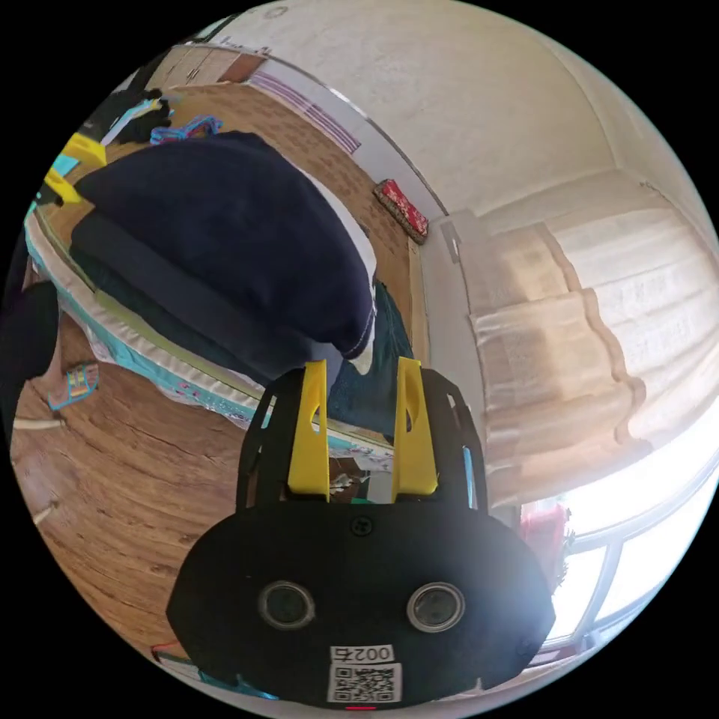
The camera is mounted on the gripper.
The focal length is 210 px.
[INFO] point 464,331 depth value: 110 cm.
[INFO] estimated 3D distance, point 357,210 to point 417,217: 79 cm.
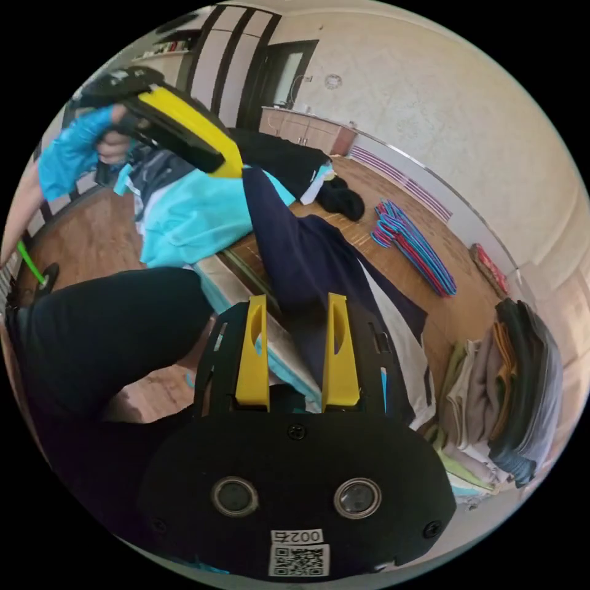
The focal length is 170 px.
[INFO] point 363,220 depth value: 58 cm.
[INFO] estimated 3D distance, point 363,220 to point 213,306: 59 cm.
